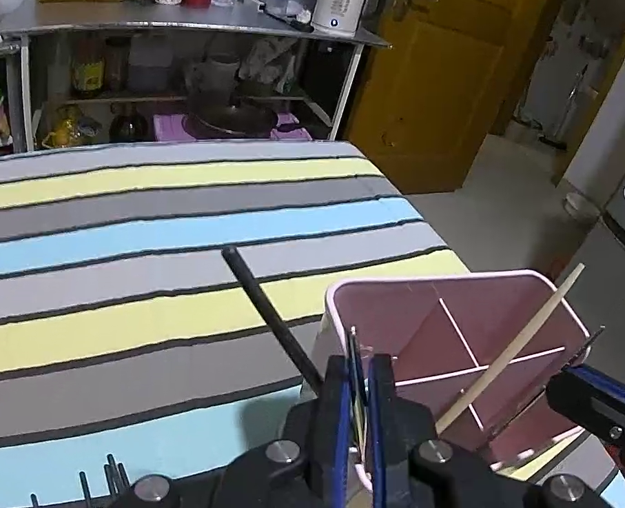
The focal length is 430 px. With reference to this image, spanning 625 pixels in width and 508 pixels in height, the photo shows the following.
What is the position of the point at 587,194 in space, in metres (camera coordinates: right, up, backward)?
(1.830, 0.405, -2.397)

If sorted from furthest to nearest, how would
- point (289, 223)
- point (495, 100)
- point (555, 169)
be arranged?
point (555, 169) → point (495, 100) → point (289, 223)

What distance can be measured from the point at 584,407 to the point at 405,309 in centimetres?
10.6

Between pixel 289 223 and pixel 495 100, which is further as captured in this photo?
pixel 495 100

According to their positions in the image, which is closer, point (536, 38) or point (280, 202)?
point (280, 202)

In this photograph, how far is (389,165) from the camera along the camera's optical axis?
173.9 cm

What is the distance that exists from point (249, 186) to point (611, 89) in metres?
2.714

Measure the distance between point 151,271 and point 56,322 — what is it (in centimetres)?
9.7

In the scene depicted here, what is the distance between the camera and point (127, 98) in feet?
4.066

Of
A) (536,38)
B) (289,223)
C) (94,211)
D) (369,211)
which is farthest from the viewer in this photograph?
(536,38)

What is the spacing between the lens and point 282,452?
0.078m

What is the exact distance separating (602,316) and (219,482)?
1.184 meters

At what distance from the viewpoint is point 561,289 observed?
173mm

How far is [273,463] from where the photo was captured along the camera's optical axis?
7.5 cm

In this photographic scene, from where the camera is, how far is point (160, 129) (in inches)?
50.15

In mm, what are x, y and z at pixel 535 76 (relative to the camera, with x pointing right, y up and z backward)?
(1771, 1460, -2882)

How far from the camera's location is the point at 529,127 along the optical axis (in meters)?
3.106

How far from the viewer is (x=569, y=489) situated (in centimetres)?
5.7

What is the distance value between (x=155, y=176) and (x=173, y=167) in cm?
2.8

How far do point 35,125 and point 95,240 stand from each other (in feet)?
3.216

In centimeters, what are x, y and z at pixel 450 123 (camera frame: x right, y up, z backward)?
(59.4, 57.7, -172.9)

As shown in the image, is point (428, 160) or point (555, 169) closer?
point (428, 160)

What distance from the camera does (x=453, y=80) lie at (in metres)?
1.562
